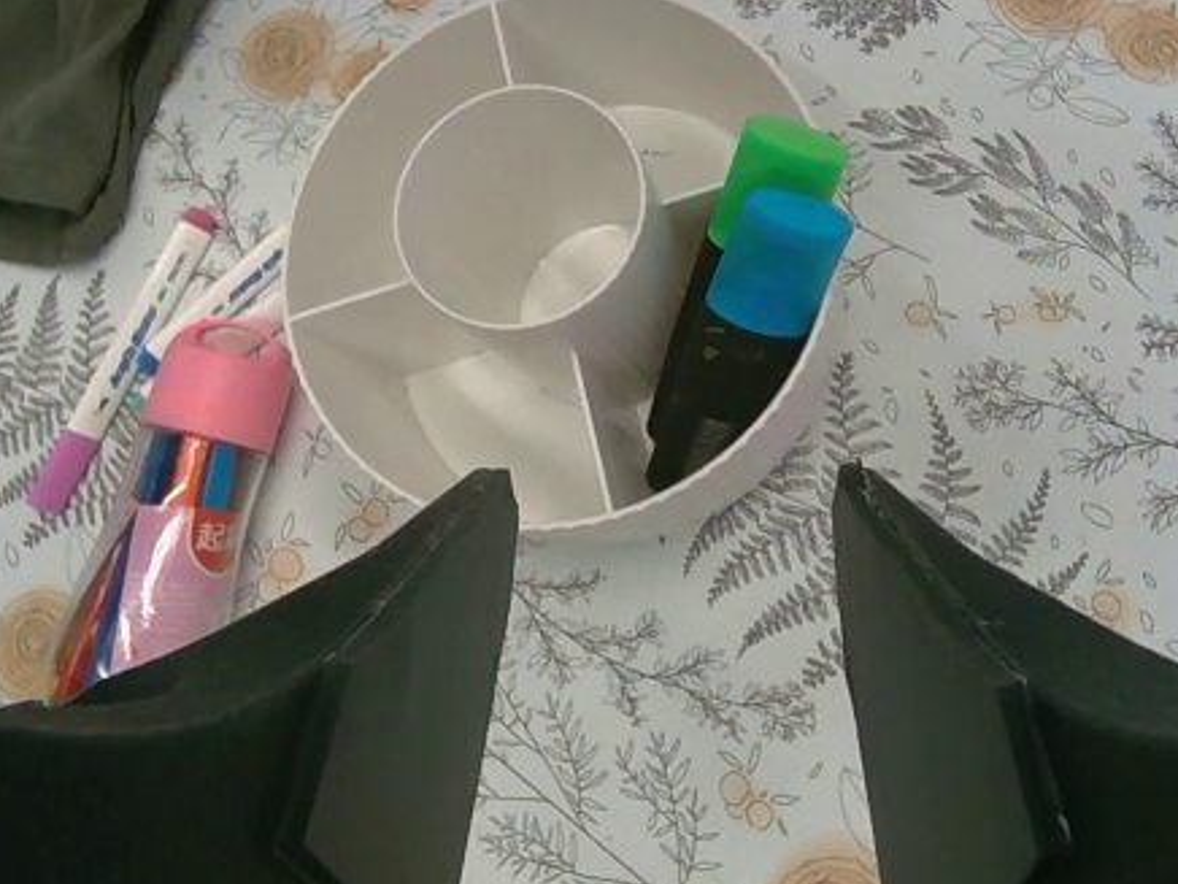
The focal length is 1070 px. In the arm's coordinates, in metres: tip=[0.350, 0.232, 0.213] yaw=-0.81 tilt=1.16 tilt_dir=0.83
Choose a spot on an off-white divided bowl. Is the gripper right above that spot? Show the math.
Off-white divided bowl: pixel (414, 396)
Spot straight below the gripper: (786, 589)
Gap right in the picture ≈ -0.114 m
Gap up in the picture ≈ 0.059 m
Picture right, in the arm's axes = (cos(yaw), sin(yaw)) = (cos(-0.81), sin(-0.81)) = (0.689, -0.724)
Picture up, in the arm's axes = (-sin(yaw), cos(yaw)) = (0.724, 0.689)
Move = gap right × picture right + gap up × picture up = -0.114 × (0.689, -0.724) + 0.059 × (0.724, 0.689) = (-0.036, 0.123) m
Target = tip + move = (0.350, 0.232) + (-0.036, 0.123) = (0.314, 0.355) m
Distance to move = √((-0.036)² + 0.123²) = 0.128 m
Lined up (within 0.02 m)? 0.128 ≥ 0.02, so no
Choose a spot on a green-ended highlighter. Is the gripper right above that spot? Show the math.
Green-ended highlighter: pixel (792, 155)
Spot straight below the gripper: (786, 589)
Gap right in the picture ≈ 0.013 m
Gap up in the picture ≈ 0.089 m
Picture right, in the arm's axes = (cos(yaw), sin(yaw)) = (cos(-0.81), sin(-0.81)) = (0.689, -0.724)
Picture up, in the arm's axes = (-sin(yaw), cos(yaw)) = (0.724, 0.689)
Move = gap right × picture right + gap up × picture up = 0.013 × (0.689, -0.724) + 0.089 × (0.724, 0.689) = (0.073, 0.052) m
Target = tip + move = (0.350, 0.232) + (0.073, 0.052) = (0.423, 0.284) m
Distance to move = √(0.073² + 0.052²) = 0.090 m
Lined up (within 0.02 m)? 0.090 ≥ 0.02, so no
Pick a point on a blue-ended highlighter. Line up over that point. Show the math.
Blue-ended highlighter: pixel (768, 290)
Spot straight below the gripper: (786, 589)
Gap right in the picture ≈ 0.006 m
Gap up in the picture ≈ 0.060 m
Picture right, in the arm's axes = (cos(yaw), sin(yaw)) = (cos(-0.81), sin(-0.81)) = (0.689, -0.724)
Picture up, in the arm's axes = (-sin(yaw), cos(yaw)) = (0.724, 0.689)
Move = gap right × picture right + gap up × picture up = 0.006 × (0.689, -0.724) + 0.060 × (0.724, 0.689) = (0.048, 0.037) m
Target = tip + move = (0.350, 0.232) + (0.048, 0.037) = (0.398, 0.269) m
Distance to move = √(0.048² + 0.037²) = 0.061 m
Lined up to begin with (within 0.02 m)? 0.061 ≥ 0.02, so no
